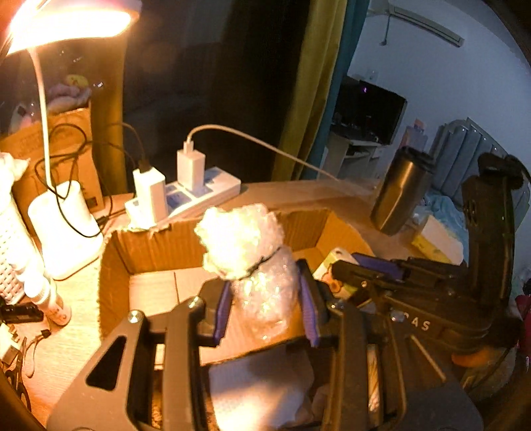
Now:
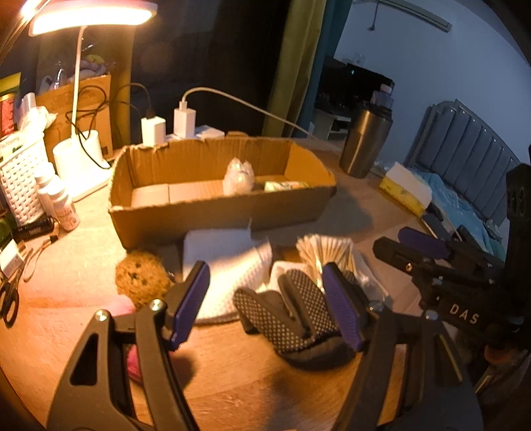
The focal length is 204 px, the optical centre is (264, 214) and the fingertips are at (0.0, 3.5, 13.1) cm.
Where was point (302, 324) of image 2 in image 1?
out of view
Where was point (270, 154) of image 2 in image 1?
[304, 227]
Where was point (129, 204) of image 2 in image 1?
[127, 303]
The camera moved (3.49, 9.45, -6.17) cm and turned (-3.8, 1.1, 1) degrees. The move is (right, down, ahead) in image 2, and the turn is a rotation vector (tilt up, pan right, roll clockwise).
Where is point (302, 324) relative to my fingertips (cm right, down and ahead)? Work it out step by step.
Same point in image 1: out of view, so can't triangulate
Depth by eye ≈ 14.0 cm
Right of the camera ≈ 3.0 cm
Down from the camera ≈ 8.6 cm
From the fingertips = (right, down, depth) - fingertips = (3.0, 8.6, 14.0) - (0.0, 3.5, 13.1) = (3.0, 5.1, 0.9) cm
Between the fingers? no
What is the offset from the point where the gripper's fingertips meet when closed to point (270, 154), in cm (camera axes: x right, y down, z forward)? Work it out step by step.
Same point in image 1: (304, 227)
Lens distortion: small
Corrected for the turn = (304, 227) rotated by (3.8, -1.1, -1) degrees = (300, 213)
Disparity in y = 213 - 154 = 59 px
Pixels from centre = 213 - 214 = -1 px
Depth = (focal length · move down - pixels from centre · move ahead) / disparity = (204 · 9.45 - (-1) · (-6.17)) / 59 = (1927.8 - 6.17) / 59 = 1921.63 / 59 = 32.6 cm
Right of the camera ≈ 1.1 cm
Down from the camera ≈ -9.9 cm
From the fingertips = (right, down, depth) - fingertips = (1.1, -9.9, 32.6) - (0.0, 3.5, 13.1) = (1.1, -13.4, 19.5) cm
Between the fingers? no
